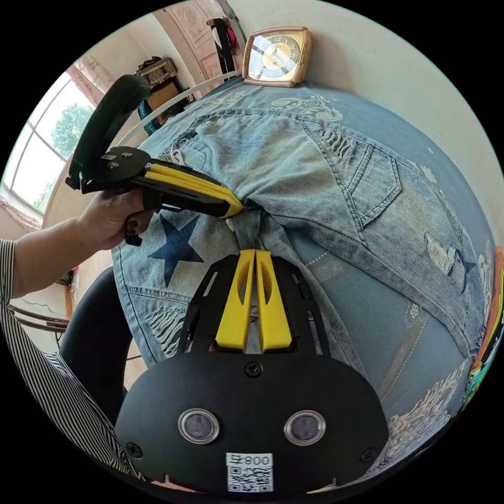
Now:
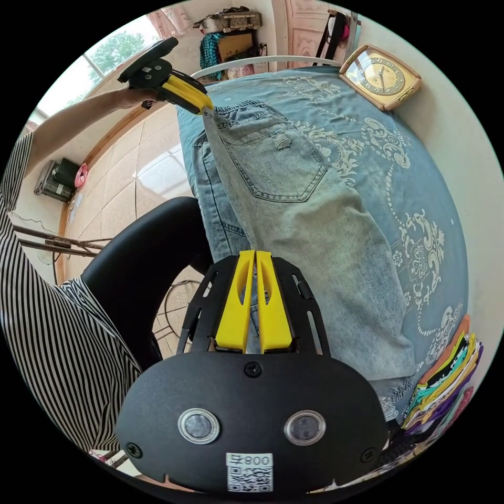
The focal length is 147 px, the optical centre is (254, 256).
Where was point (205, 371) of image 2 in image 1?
on the gripper
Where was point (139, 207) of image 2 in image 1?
hidden
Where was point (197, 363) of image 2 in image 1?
on the gripper
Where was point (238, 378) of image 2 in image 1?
on the gripper
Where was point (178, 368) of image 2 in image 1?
on the gripper
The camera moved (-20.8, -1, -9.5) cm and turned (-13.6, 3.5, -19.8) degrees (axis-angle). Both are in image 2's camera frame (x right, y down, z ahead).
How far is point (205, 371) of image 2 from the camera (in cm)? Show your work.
Match in image 1: it moves with the camera, so can't triangulate
Depth ≈ 4.3 cm
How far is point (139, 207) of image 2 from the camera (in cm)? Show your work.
Match in image 1: hidden, so can't triangulate
Depth ≈ 105.8 cm
